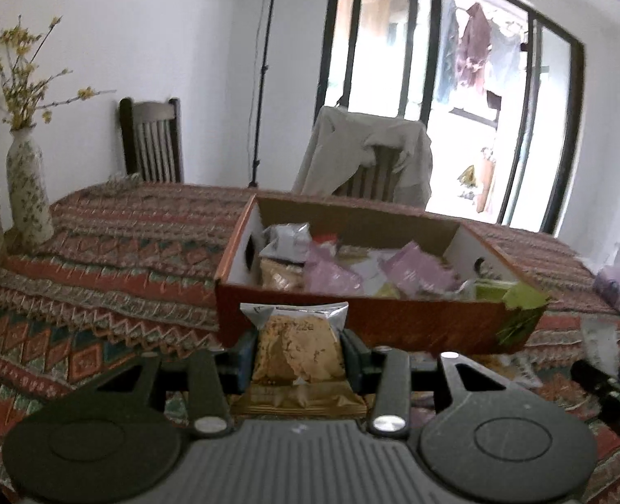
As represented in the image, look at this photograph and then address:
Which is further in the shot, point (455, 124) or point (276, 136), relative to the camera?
point (455, 124)

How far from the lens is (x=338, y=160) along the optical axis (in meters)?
1.197

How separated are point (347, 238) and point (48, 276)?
0.424m

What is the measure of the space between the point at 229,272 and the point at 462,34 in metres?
3.130

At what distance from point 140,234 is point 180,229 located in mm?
66

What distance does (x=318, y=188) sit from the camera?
1.233 m

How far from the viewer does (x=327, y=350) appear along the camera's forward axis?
0.414 ft

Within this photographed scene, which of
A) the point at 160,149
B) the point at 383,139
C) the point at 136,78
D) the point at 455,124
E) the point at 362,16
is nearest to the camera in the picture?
the point at 136,78

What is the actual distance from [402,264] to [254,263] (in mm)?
176

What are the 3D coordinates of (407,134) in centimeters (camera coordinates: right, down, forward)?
(39.5, -47.9, 113.6)

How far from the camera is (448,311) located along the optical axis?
234 mm

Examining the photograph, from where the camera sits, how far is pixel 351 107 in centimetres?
191.4

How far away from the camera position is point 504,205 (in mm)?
2197

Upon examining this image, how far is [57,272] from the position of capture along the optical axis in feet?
0.972

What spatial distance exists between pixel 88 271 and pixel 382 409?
0.391m

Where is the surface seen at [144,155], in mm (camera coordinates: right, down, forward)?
(-519, -310, 829)

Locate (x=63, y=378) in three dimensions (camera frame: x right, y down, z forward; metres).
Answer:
(-0.200, 0.102, 0.172)

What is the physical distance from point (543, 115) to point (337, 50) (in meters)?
2.033

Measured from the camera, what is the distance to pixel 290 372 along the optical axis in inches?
4.56

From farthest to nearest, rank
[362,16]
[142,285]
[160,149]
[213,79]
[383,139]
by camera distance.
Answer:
[362,16]
[213,79]
[383,139]
[160,149]
[142,285]

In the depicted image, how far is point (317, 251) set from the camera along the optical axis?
31.2 centimetres

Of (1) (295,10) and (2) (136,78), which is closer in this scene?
(2) (136,78)

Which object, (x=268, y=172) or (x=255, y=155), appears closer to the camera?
(x=255, y=155)
